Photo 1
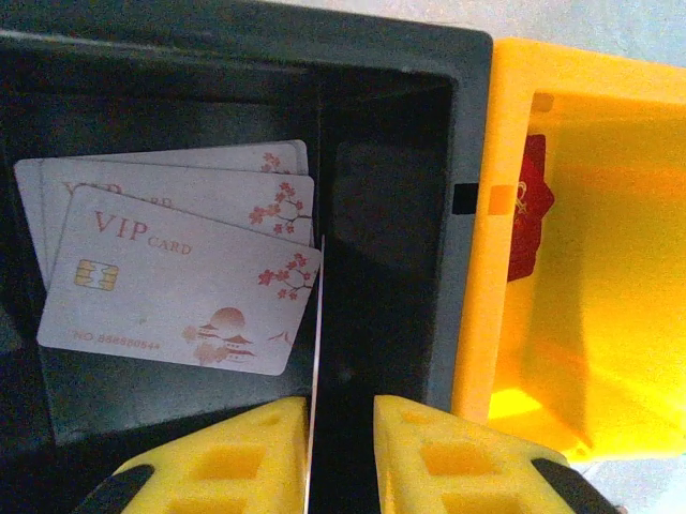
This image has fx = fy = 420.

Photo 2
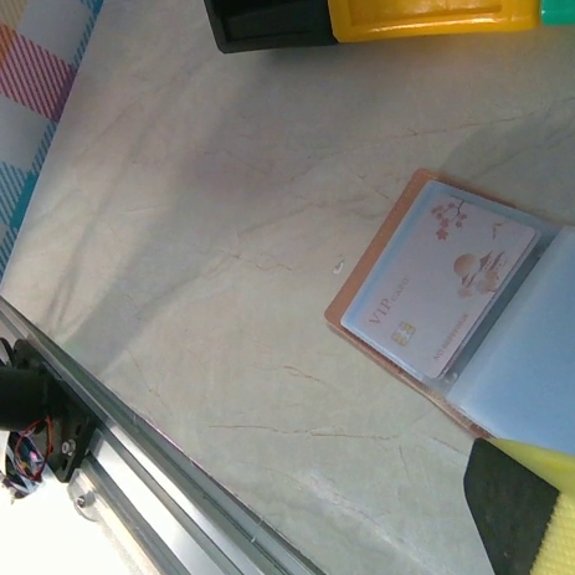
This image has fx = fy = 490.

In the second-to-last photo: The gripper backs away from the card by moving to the right.
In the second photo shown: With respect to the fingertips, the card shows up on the right side of the frame.
